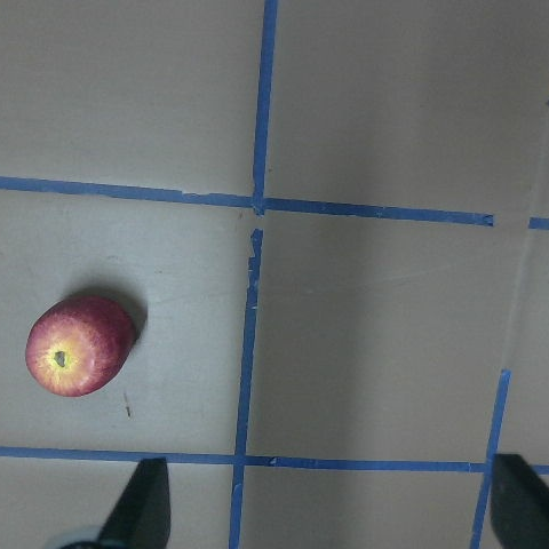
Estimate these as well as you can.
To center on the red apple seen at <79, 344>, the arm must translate left.
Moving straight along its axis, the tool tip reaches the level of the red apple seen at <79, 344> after 23.2 cm.
